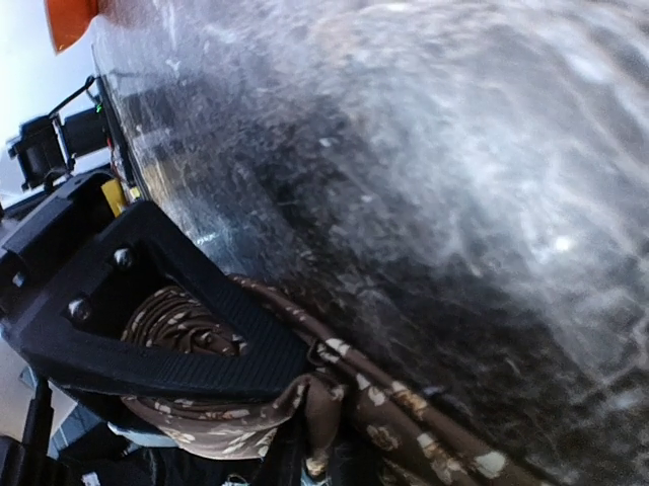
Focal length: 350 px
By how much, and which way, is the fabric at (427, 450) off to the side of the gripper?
21 mm to the right
